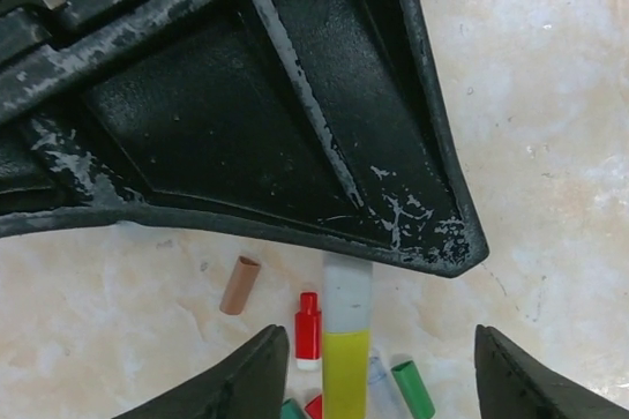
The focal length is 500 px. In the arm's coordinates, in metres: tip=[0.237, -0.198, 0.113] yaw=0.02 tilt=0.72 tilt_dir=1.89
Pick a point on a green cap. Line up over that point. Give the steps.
Green cap: pixel (404, 372)
Where the gripper would land: (380, 341)
Gap right in the picture ~ -0.012 m (as if seen from straight overhead; perspective puts the point's pixel right of the landing spot)
Gap up in the picture ~ -0.047 m
Picture right, in the arm's axes = (cos(yaw), sin(yaw)) = (cos(0.02), sin(0.02)) = (1.000, 0.020)
Picture up, in the arm's axes = (-sin(yaw), cos(yaw)) = (-0.020, 1.000)
Move = gap right * picture right + gap up * picture up = -0.012 * (1.000, 0.020) + (-0.047) * (-0.020, 1.000) = (-0.011, -0.047) m
New position = tip + move = (0.237, -0.198) + (-0.011, -0.047) = (0.226, -0.245) m
Distance to move = sqrt((-0.011)**2 + (-0.047)**2) = 0.048 m
Lined up before the move (within 0.02 m)? 0.048 >= 0.02, so no
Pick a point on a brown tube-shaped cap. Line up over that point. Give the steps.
Brown tube-shaped cap: pixel (245, 268)
Where the gripper would land: (380, 341)
Gap right in the picture ~ -0.096 m
Gap up in the picture ~ 0.003 m
Picture right, in the arm's axes = (cos(yaw), sin(yaw)) = (cos(0.02), sin(0.02)) = (1.000, 0.020)
Picture up, in the arm's axes = (-sin(yaw), cos(yaw)) = (-0.020, 1.000)
Move = gap right * picture right + gap up * picture up = -0.096 * (1.000, 0.020) + 0.003 * (-0.020, 1.000) = (-0.096, 0.001) m
New position = tip + move = (0.237, -0.198) + (-0.096, 0.001) = (0.141, -0.197) m
Distance to move = sqrt((-0.096)**2 + 0.001**2) = 0.096 m
Lined up before the move (within 0.02 m)? 0.096 >= 0.02, so no
